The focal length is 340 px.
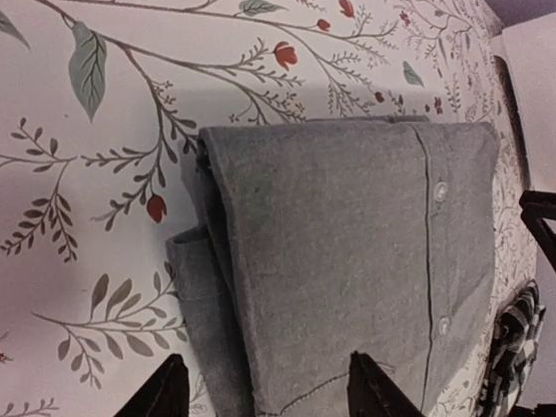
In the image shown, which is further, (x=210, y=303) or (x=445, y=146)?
(x=445, y=146)

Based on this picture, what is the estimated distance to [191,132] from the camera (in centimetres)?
13.5

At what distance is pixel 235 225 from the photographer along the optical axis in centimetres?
12.1

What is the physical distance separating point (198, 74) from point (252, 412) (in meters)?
0.159

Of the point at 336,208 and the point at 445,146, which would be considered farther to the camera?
the point at 445,146

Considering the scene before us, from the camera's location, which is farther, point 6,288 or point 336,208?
point 336,208

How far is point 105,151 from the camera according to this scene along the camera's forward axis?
0.114 m

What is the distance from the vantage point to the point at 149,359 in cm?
12.3

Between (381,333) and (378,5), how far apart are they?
0.227 m

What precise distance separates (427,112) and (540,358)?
775mm

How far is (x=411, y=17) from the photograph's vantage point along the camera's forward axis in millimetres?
248

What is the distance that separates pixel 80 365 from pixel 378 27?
0.878 ft

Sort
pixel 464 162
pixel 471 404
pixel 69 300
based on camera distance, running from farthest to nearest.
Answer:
1. pixel 471 404
2. pixel 464 162
3. pixel 69 300

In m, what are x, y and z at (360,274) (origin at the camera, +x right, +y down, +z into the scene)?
(0.040, 0.032, 0.158)

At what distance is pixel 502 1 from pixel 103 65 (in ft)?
2.077

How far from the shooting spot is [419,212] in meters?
0.184

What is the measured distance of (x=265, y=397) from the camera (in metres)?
0.126

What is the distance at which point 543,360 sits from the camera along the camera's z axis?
0.603 m

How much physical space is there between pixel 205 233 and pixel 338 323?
0.242 ft

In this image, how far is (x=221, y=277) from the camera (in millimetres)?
138

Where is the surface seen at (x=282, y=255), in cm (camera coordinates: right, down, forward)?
(0.2, 1.9, 13.2)

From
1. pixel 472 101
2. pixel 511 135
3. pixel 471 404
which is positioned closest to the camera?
pixel 472 101

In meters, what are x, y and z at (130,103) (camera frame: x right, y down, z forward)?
(-0.057, -0.041, 0.119)
